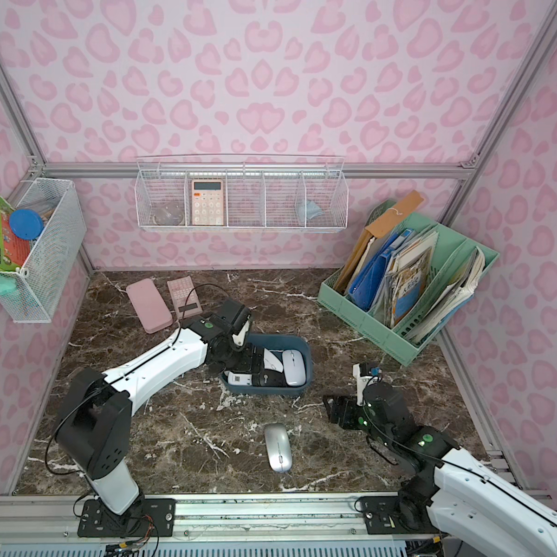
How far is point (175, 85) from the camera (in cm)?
83.4
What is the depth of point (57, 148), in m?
0.93
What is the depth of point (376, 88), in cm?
83.9
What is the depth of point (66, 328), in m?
1.13
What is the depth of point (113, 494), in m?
0.58
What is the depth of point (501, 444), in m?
0.89
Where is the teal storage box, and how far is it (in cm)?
(275, 342), 100.4 cm
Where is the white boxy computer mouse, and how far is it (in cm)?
(234, 378), 90.6 cm
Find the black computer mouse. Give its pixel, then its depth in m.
(269, 378), 0.904 m
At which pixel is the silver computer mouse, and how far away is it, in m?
(277, 440), 0.866 m
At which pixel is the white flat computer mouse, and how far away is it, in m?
(270, 362), 0.957 m
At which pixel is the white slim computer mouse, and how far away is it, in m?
(294, 371), 0.952 m
